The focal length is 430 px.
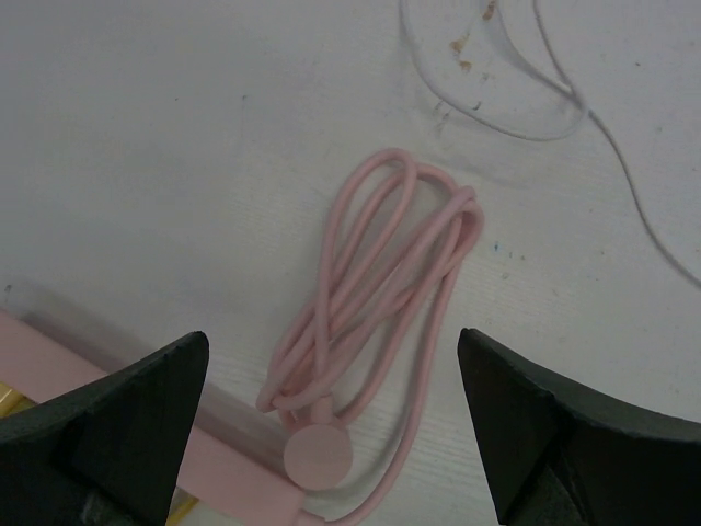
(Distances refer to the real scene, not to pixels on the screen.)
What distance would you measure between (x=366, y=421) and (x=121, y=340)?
15.7 cm

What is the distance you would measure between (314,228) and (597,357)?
19.6 centimetres

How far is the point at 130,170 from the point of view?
10.27 inches

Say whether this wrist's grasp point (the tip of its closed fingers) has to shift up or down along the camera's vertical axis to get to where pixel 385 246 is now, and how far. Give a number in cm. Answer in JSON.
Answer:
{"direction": "up", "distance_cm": 3.7}

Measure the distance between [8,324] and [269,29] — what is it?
224 millimetres

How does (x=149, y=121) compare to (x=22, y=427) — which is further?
(x=149, y=121)

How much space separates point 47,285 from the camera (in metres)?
0.256

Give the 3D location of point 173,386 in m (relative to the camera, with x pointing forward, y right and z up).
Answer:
(0.118, -0.051, -0.033)

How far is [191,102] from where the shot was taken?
0.868 feet

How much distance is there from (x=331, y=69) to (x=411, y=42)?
0.179ft

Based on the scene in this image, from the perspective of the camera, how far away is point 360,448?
0.260 metres

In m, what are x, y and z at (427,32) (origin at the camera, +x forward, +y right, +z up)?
(0.273, 0.045, 0.151)

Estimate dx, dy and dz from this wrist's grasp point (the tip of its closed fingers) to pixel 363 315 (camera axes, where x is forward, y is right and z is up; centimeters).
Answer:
(11.5, 1.2, -0.5)

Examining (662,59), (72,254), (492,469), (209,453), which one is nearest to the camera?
(492,469)

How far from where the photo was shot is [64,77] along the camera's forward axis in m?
0.262

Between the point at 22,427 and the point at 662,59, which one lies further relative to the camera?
the point at 662,59

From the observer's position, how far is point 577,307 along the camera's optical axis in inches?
10.61

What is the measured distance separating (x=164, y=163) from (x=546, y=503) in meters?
0.261

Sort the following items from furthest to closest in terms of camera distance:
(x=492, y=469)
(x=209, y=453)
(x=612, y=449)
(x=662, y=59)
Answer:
(x=662, y=59) → (x=209, y=453) → (x=492, y=469) → (x=612, y=449)

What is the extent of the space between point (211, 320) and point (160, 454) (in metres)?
0.156

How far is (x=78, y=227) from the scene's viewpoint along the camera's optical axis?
258 millimetres

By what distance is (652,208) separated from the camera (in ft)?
0.900

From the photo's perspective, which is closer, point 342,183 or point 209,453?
point 209,453

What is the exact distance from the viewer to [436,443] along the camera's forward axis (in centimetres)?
26.2

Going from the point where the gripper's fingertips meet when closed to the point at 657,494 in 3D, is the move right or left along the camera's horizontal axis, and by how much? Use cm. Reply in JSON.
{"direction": "right", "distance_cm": 4.8}

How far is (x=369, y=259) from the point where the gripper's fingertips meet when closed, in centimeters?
10.0

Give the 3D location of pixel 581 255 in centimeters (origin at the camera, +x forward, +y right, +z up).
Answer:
(27.1, 14.3, 0.7)
